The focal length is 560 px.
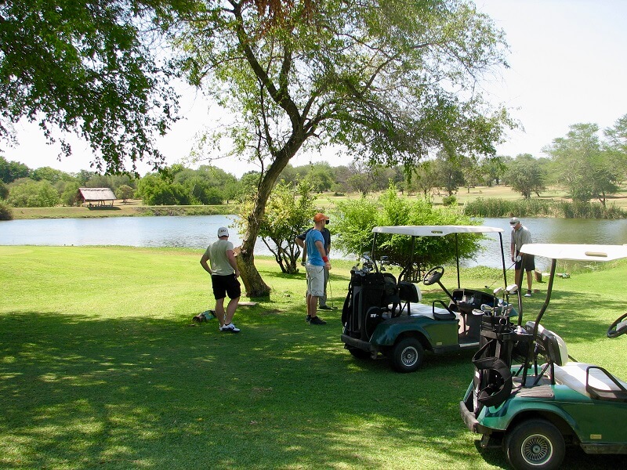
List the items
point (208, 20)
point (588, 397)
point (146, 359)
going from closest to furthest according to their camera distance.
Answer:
point (588, 397)
point (146, 359)
point (208, 20)

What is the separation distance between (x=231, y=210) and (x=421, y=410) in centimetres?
1846

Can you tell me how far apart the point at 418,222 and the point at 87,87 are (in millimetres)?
10694

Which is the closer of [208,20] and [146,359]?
[146,359]

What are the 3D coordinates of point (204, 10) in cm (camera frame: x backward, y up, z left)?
(-1051, 419, 204)

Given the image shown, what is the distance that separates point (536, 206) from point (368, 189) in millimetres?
37636

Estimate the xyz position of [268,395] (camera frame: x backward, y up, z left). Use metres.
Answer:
(-5.66, -1.61, 0.45)

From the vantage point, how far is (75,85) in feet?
26.2

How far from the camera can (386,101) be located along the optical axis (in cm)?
1159

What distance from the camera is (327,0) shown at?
34.4 feet

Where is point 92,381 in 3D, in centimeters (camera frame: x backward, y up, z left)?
(-607, -158, 239)

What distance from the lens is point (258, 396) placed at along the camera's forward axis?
5609 millimetres

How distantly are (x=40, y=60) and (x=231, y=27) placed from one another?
4.16 m

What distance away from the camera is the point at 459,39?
11656 millimetres

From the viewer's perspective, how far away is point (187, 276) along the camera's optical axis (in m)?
18.7

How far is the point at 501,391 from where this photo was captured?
413 cm

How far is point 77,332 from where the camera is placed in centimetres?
912

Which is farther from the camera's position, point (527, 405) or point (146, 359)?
point (146, 359)

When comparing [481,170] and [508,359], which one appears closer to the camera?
[508,359]

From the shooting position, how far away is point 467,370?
6598 millimetres

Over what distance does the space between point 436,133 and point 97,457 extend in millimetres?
8996

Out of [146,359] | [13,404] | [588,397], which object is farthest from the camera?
[146,359]

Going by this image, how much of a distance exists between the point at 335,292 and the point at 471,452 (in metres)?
10.6
